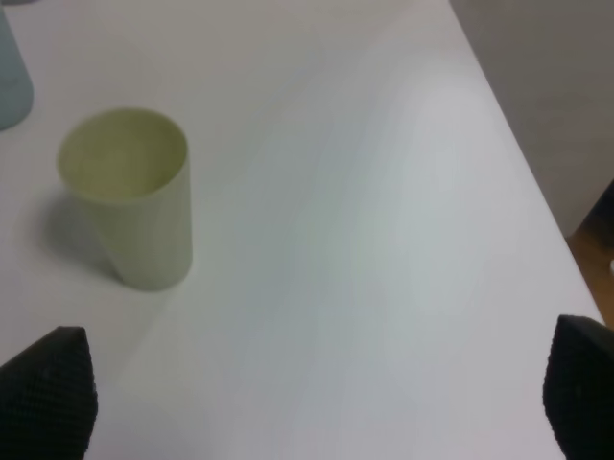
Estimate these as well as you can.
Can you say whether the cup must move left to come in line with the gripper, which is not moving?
No.
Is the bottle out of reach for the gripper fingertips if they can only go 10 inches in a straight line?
Yes.
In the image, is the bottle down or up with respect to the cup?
Up.
